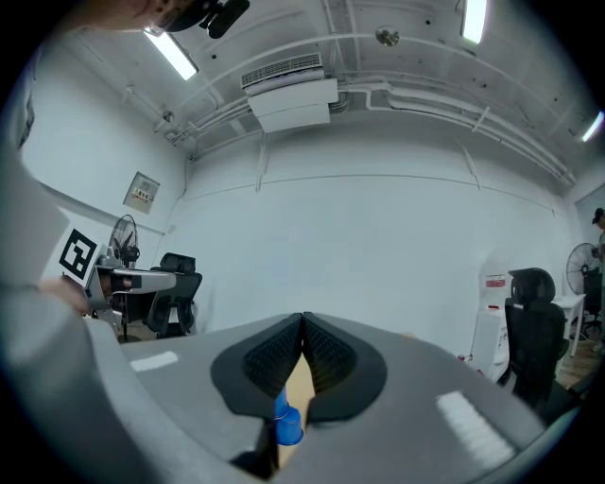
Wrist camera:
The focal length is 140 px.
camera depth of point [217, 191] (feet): 5.9
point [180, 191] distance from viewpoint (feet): 6.7
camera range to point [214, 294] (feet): 4.6
